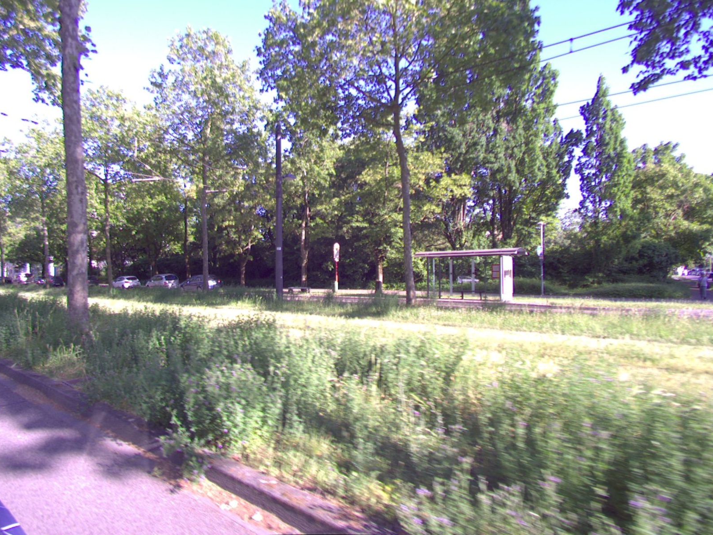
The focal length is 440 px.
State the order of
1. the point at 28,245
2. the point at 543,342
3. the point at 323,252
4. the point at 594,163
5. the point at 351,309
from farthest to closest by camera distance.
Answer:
the point at 28,245 > the point at 323,252 > the point at 594,163 > the point at 351,309 > the point at 543,342

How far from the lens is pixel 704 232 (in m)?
33.9

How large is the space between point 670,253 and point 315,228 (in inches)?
990

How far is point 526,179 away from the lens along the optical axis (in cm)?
3636

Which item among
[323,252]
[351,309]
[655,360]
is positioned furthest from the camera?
[323,252]

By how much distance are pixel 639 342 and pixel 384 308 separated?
676 centimetres

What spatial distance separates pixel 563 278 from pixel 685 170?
1895cm

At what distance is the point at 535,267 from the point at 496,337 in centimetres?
2764

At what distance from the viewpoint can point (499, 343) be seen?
8441mm

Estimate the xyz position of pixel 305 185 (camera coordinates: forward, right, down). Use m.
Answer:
(31.53, -3.65, -5.69)

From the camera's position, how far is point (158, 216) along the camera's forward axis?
40787 mm

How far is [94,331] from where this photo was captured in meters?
7.41

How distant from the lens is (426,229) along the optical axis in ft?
122

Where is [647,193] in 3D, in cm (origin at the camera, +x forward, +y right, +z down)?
(3673, 2285, -565)

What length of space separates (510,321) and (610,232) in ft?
79.9

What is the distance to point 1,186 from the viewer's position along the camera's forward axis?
45190 mm

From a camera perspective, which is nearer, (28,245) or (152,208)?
(152,208)

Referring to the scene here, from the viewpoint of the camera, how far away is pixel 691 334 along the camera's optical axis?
9.50m

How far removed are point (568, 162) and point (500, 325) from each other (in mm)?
25313

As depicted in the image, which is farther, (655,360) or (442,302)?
(442,302)

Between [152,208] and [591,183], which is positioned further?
[152,208]

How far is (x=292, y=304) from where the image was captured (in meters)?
18.9

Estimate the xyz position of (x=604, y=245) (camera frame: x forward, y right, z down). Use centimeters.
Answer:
(3039, 1625, -140)
